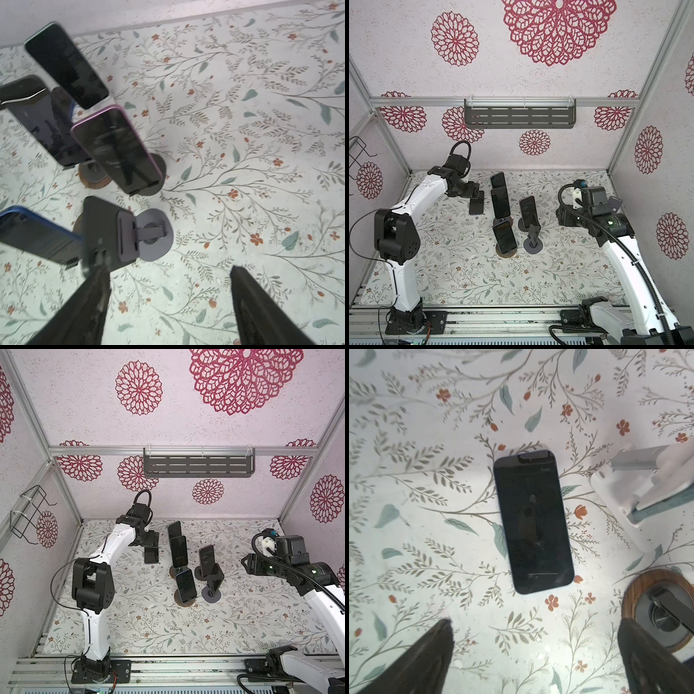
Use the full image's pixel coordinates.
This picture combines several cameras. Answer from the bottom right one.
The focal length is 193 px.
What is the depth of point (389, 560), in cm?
21.7
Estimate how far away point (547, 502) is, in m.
0.218
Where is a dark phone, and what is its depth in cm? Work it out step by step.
Pixel: (533, 520)
Edge pixels: (502, 527), (564, 516)
Span in pixels = sqrt((564 - 502)**2 + (527 - 516)**2) = 63 px
True span ~ 7.1 cm
Distance = focal length * true span / span in pixels = 193 * 7.1 / 63 = 21.8 cm
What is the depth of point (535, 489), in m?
0.217
